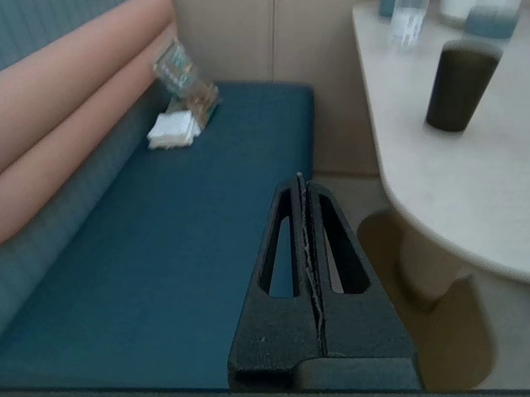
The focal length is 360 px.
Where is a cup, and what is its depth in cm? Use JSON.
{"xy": [468, 61], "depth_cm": 47.6}
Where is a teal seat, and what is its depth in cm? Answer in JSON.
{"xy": [125, 321], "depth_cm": 59.9}
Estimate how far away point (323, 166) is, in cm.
173.6
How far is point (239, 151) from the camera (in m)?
1.006
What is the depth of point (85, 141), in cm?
71.1
